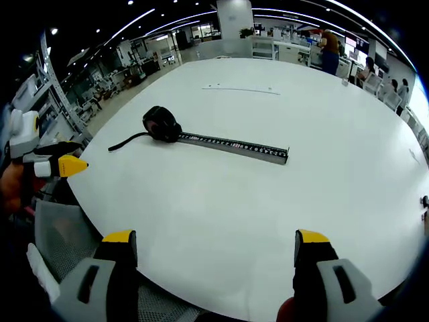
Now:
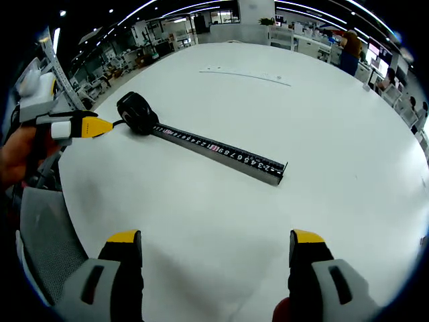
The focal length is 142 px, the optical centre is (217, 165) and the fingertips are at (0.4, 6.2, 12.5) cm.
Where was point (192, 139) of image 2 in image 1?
[217, 141]
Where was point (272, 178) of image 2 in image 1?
[280, 159]
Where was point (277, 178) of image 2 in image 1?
[284, 158]
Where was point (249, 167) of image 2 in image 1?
[263, 154]
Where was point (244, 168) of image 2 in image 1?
[258, 156]
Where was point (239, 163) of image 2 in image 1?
[255, 153]
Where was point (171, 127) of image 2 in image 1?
[196, 134]
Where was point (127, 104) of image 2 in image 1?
[155, 116]
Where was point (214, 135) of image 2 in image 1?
[232, 137]
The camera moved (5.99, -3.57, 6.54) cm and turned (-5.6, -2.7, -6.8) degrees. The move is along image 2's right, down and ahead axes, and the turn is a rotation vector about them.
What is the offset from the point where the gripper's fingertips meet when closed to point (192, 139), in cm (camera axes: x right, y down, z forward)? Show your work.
Same point in image 1: (217, 141)
Lens distortion: small
Corrected for the turn = (217, 141) rotated by (5.6, 2.7, 6.8) degrees = (228, 127)
Disparity in x = 228 − 192 = 36 px
Pixels from centre = 228 − 217 = 11 px
Depth = (focal length × move right − pixels from centre × move ahead) ÷ disparity = (142 × 5.99 − 11 × 6.54) ÷ 36 = (850.58 − 71.94) ÷ 36 = 778.64 ÷ 36 = 21.6 cm
Right of the camera = (x − centre x) × depth ÷ focal length = (192 − 217) × 21.6 ÷ 142 = -3.8 cm
Down from the camera = (y − centre y) × depth ÷ focal length = (139 − 165) × 21.6 ÷ 142 = -4.0 cm
From the fingertips = (right, down, depth) − fingertips = (-3.8, -4.0, 21.6) − (0.4, 6.2, 12.5) = (-4.2, -10.2, 9.1) cm
Is that point where the fingertips would close? no
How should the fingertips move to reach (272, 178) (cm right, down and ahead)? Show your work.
Same point in image 1: (280, 159)
Lens distortion: small
Corrected for the turn = (280, 159) rotated by (5.6, 2.7, 6.8) degrees = (290, 153)
Disparity in y = 153 − 178 = -25 px
Pixels from centre = 153 − 165 = -12 px
Depth = (focal length × move down − pixels from centre × move ahead) ÷ disparity = (142 × (-3.57) − (-12) × 6.54) ÷ (-25) = (-506.94 − (-78.48)) ÷ (-25) = -428.46 ÷ (-25) = 17.1 cm
Right of the camera ≈ 7.1 cm
Down from the camera ≈ 1.7 cm
From the fingertips = (right, down, depth) − fingertips = (7.1, 1.7, 17.1) − (0.4, 6.2, 12.5) = (6.7, -4.5, 4.6) cm
Is that point where the fingertips would close? no
